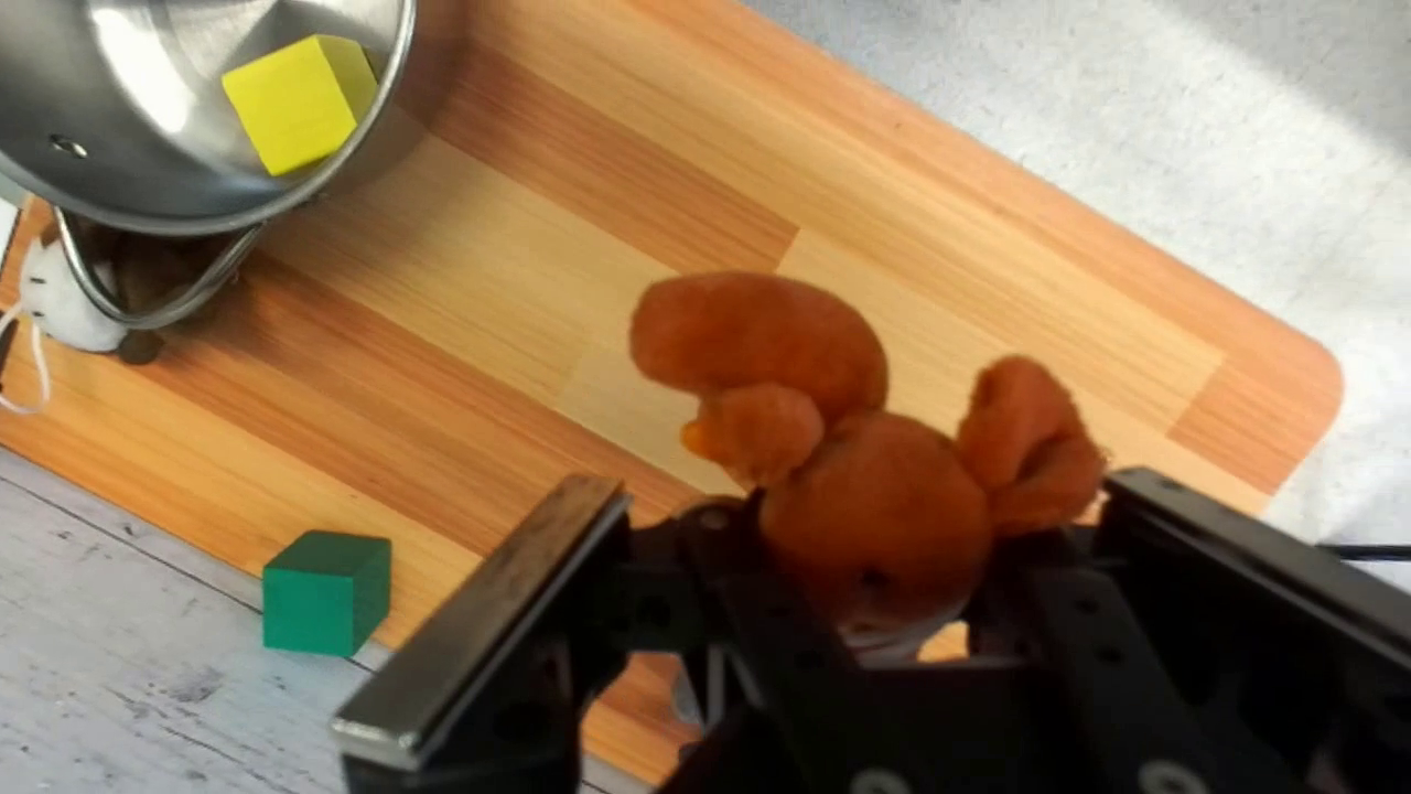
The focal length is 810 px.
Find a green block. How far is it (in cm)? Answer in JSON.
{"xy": [327, 591], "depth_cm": 26.8}
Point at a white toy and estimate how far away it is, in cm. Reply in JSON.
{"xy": [67, 292], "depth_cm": 23.2}
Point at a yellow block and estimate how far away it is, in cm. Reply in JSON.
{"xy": [297, 105], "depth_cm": 22.9}
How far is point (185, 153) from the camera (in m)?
0.246
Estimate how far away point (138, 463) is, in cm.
29.8
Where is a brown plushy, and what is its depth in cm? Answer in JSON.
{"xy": [876, 496], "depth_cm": 12.4}
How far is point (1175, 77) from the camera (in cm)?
75.3
